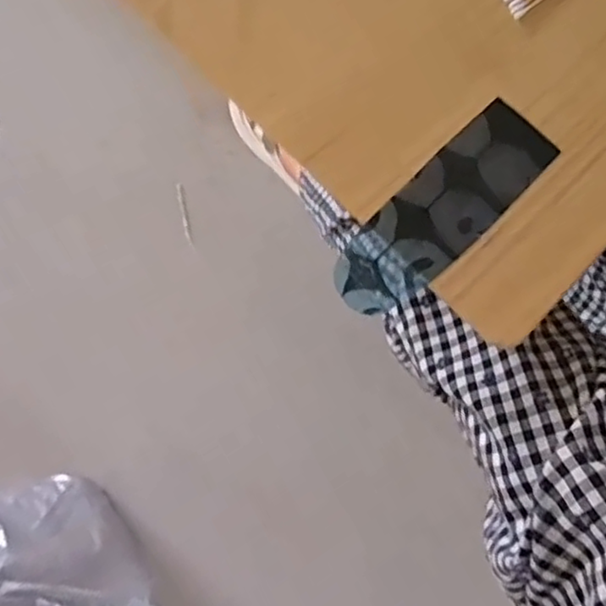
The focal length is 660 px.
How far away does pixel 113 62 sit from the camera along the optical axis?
1075 mm

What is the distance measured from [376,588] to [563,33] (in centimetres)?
88.6

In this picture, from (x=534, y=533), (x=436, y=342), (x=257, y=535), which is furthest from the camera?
(x=257, y=535)

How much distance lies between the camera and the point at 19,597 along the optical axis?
84.4 cm

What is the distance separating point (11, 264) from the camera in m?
1.073

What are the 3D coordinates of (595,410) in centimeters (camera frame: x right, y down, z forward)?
(18.9, 6.8, 40.6)

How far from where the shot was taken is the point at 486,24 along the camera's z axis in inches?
17.80

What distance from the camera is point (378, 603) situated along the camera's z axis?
1059 millimetres

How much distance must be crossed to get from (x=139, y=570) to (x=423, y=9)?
74.2 cm

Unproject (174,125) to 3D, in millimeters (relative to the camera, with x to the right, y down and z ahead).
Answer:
(-192, -285, 1064)

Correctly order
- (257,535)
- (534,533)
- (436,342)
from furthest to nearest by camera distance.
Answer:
1. (257,535)
2. (436,342)
3. (534,533)

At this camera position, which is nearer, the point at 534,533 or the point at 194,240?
the point at 534,533

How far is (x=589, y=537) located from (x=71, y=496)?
71.0 centimetres

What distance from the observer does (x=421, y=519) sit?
1.104m

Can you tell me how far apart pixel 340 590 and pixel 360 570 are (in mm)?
40

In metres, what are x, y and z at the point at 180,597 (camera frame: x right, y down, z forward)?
(-0.153, 0.397, 1.010)

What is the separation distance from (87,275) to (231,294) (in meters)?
0.214

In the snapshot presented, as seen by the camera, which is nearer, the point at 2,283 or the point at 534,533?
the point at 534,533

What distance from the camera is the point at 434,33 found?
45.8 centimetres

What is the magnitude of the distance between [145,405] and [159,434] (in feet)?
0.156

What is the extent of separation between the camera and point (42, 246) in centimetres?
107.9

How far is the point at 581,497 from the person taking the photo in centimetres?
38.0
